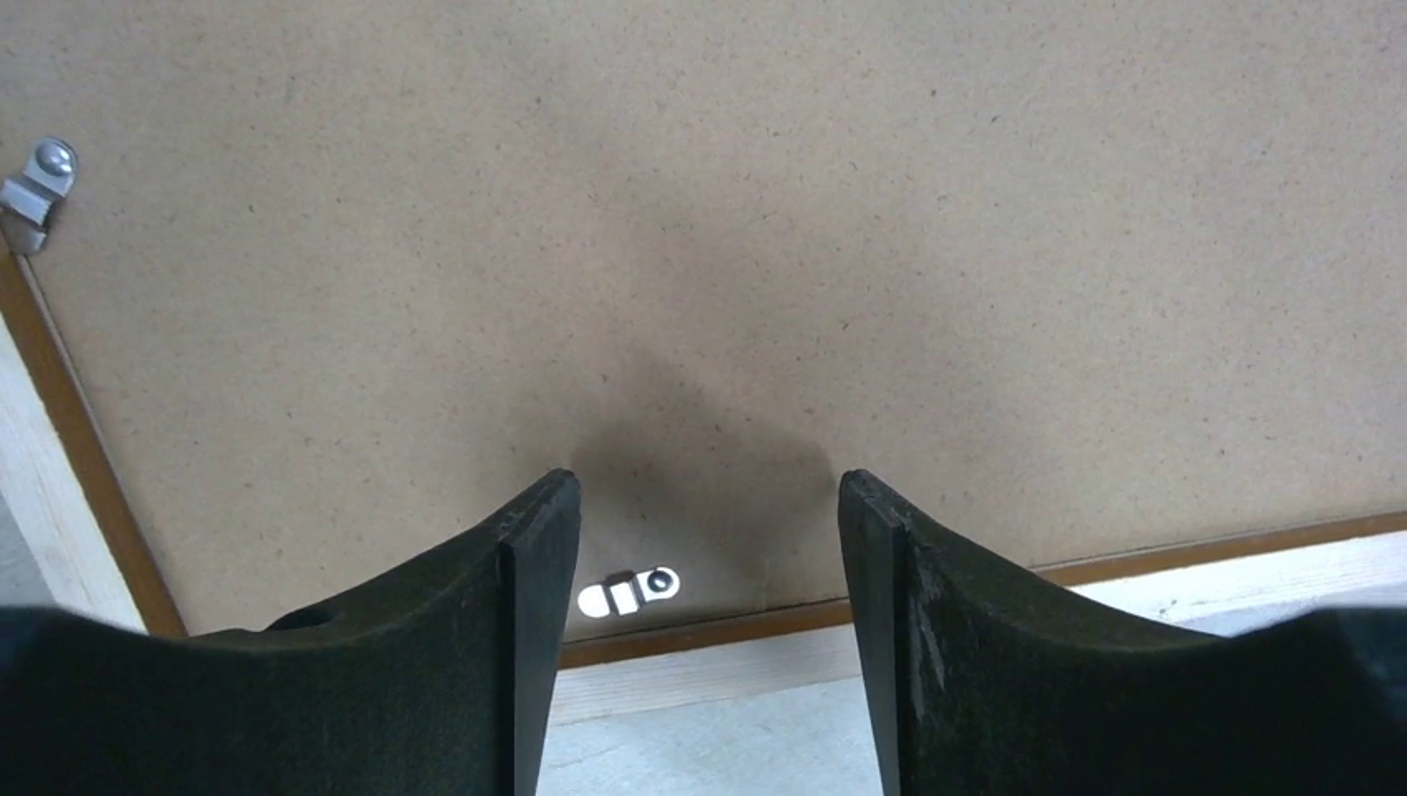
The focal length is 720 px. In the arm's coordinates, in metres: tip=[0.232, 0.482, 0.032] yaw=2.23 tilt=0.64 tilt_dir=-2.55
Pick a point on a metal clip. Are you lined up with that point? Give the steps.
Metal clip: pixel (37, 189)
Going straight down, the gripper lands at: (705, 457)
Gap right in the image: about -0.130 m
Gap up in the image: about 0.059 m
Image right, in the arm's axes = (cos(yaw), sin(yaw)) = (cos(2.23), sin(2.23)) = (-0.612, 0.790)
Image up, in the arm's axes = (-sin(yaw), cos(yaw)) = (-0.790, -0.612)
Move = gap right * image right + gap up * image up = -0.130 * (-0.612, 0.790) + 0.059 * (-0.790, -0.612) = (0.033, -0.139) m
New position = tip + move = (0.232, 0.482) + (0.033, -0.139) = (0.265, 0.343) m
Length of the move = sqrt(0.033^2 + (-0.139)^2) = 0.143 m
Lined up (within 0.02 m)? 0.143 >= 0.02, so no
